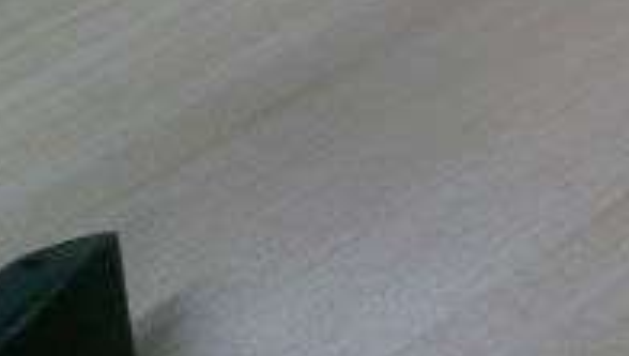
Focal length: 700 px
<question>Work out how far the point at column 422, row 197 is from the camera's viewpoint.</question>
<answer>0.138 m</answer>
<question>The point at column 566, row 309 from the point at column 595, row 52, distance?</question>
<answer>0.060 m</answer>
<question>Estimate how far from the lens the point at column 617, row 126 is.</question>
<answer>0.140 m</answer>
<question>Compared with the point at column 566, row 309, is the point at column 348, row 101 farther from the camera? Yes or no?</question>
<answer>Yes</answer>
